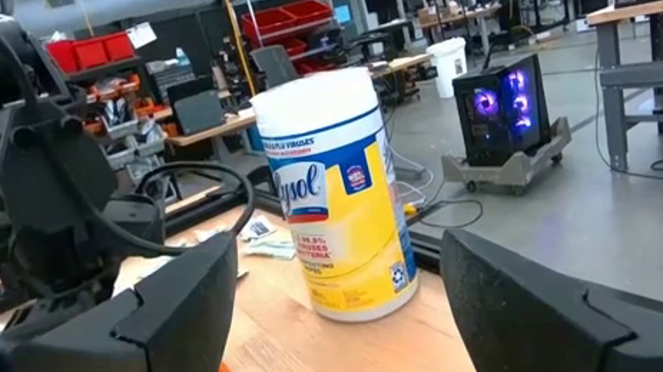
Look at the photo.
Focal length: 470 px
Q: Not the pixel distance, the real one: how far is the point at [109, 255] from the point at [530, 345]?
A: Just about 33.1 cm.
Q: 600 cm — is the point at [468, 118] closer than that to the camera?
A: yes
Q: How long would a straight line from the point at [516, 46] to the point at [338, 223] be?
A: That's roughly 517.0 cm.
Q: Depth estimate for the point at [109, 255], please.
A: Around 34.0 cm.
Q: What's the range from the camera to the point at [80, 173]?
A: It's roughly 26.8 cm from the lens.
